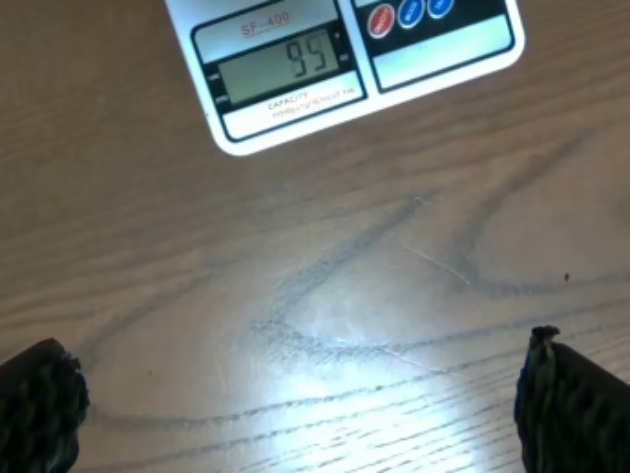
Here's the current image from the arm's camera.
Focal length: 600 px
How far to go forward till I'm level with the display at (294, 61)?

Approx. 19.4 centimeters.

